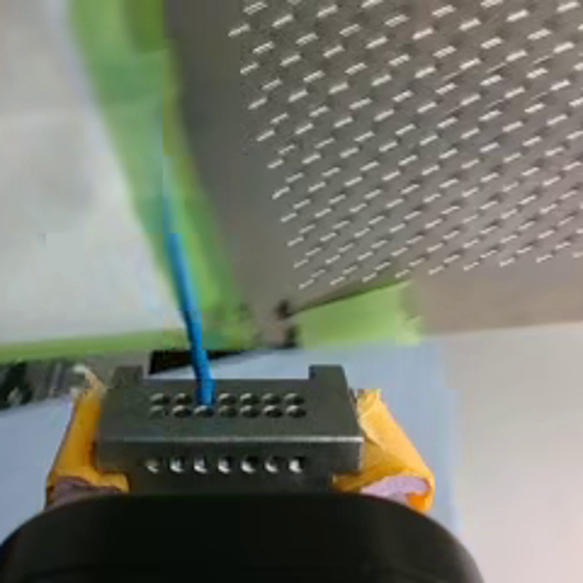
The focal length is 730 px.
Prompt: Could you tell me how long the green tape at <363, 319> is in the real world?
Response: 7.4 centimetres

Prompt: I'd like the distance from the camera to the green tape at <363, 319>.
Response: 47.4 centimetres

